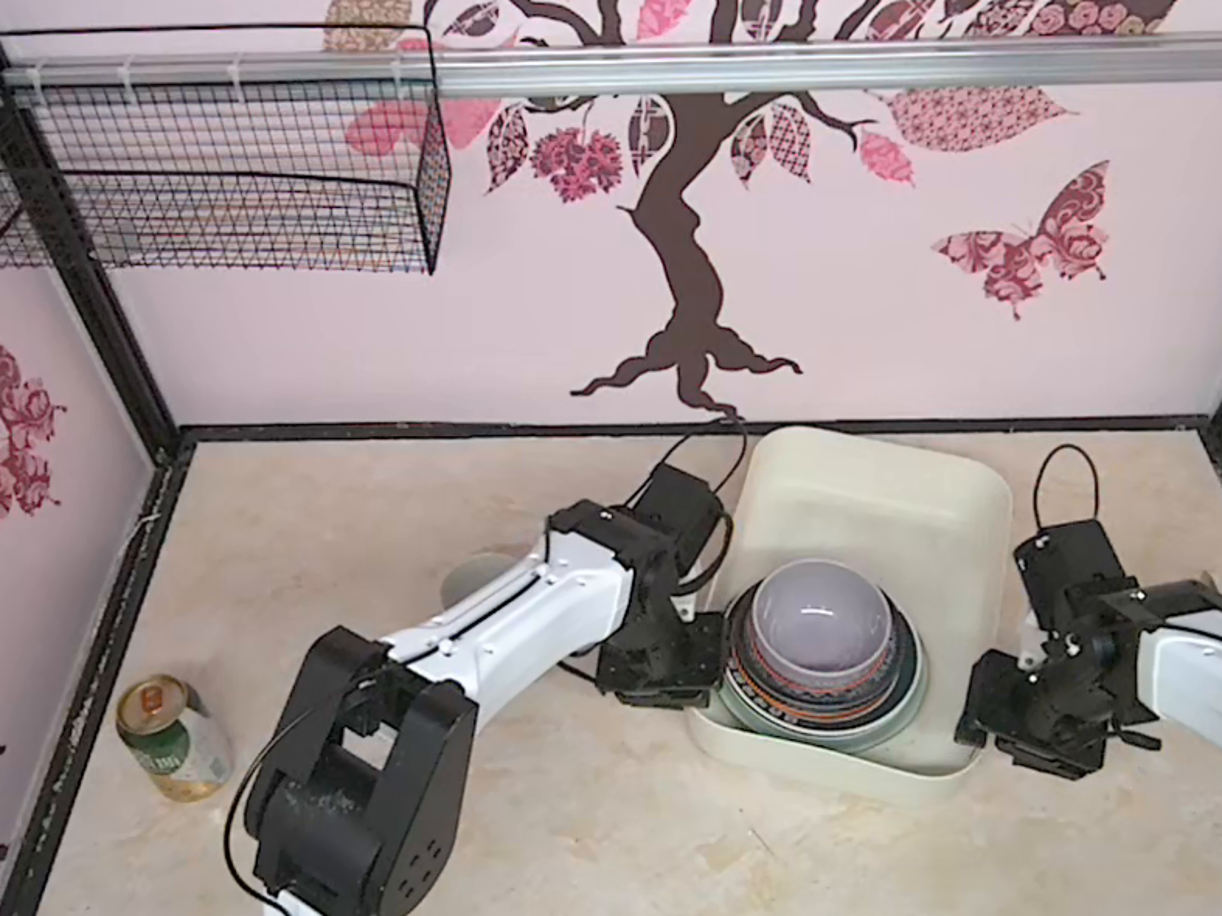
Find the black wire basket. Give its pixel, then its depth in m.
(114, 146), 0.953 m
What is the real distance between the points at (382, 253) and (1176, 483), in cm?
84.5
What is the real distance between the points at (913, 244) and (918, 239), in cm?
0.6
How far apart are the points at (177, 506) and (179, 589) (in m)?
0.11
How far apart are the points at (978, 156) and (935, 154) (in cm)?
4.0
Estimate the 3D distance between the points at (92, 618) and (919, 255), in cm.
91.0
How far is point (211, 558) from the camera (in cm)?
112.7
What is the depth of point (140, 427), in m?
1.22
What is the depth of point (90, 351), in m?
1.13
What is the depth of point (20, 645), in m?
0.99
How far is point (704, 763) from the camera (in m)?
0.98
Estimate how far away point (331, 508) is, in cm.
116.1
